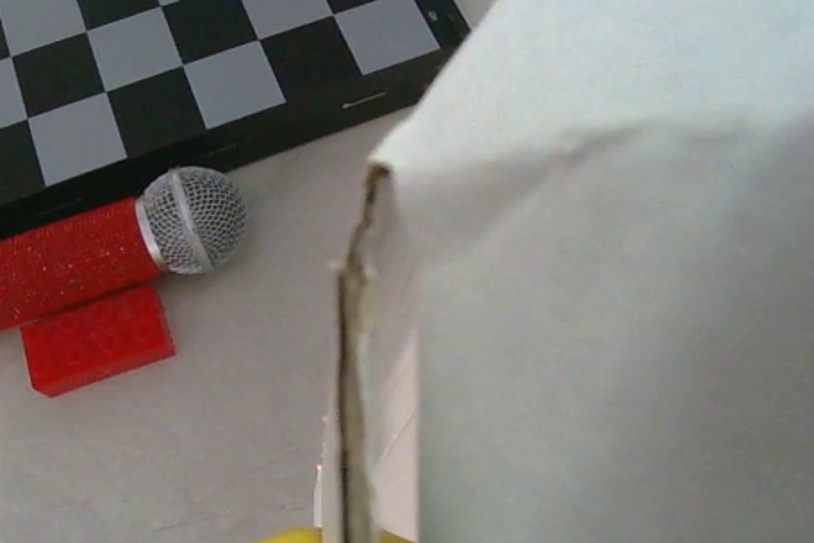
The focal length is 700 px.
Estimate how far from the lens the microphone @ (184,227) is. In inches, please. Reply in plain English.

The microphone @ (184,227) sits 12.0 in from the camera.

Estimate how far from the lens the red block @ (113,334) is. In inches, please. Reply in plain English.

The red block @ (113,334) sits 12.5 in from the camera.

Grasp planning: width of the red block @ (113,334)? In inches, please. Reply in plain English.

Side to side, the width of the red block @ (113,334) is about 1.3 in.

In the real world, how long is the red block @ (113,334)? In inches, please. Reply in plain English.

Taking its longest dimension, the red block @ (113,334) measures about 2.6 in.

